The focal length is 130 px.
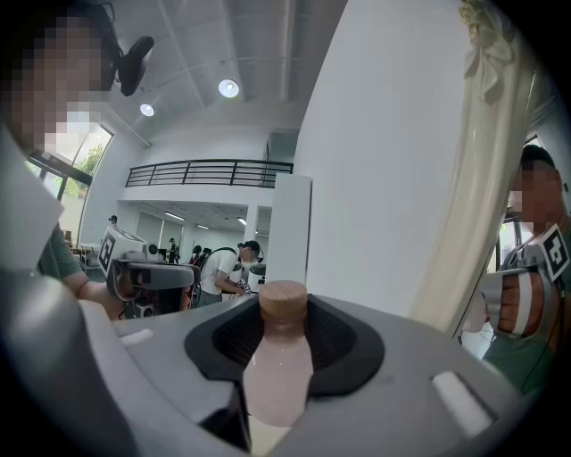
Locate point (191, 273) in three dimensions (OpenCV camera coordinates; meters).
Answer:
(-0.118, 0.057, 0.142)

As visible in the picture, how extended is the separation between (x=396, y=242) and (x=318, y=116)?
1.03 m

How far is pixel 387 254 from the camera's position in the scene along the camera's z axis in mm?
194

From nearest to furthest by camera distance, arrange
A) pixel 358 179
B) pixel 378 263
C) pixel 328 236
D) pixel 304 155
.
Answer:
pixel 378 263, pixel 358 179, pixel 328 236, pixel 304 155

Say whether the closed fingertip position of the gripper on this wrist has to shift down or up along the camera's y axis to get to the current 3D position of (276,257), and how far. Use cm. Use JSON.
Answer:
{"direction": "down", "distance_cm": 12.7}

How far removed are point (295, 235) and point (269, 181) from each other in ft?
9.02

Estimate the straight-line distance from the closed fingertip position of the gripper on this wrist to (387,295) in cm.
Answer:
19.2

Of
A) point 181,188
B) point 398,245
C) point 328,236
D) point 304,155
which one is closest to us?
point 398,245

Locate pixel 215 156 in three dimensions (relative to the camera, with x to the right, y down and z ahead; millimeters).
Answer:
(-2149, -2148, 3539)

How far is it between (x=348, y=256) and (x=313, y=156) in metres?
0.81

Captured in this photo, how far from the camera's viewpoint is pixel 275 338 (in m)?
0.10

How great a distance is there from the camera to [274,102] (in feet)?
10.98

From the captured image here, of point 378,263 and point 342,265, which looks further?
point 342,265

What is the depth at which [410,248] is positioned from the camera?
0.483ft

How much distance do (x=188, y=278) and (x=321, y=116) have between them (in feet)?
3.37

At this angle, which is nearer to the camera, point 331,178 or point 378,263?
point 378,263

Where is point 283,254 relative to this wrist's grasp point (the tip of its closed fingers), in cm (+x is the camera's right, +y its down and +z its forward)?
(-1.2, 11.1, 69.2)

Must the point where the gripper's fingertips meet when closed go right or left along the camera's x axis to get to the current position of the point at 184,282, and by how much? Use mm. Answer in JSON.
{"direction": "left", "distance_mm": 119}

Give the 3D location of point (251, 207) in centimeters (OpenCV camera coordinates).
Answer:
(-79.8, -45.2, 297.7)

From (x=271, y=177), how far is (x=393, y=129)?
337.2 centimetres

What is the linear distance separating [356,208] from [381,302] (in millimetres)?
220

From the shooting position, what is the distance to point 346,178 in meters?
0.38

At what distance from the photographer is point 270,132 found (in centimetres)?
365.7

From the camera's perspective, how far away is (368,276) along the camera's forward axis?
235 millimetres

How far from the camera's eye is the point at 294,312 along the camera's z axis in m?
0.09

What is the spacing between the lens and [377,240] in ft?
0.74

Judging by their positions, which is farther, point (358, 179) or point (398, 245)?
point (358, 179)
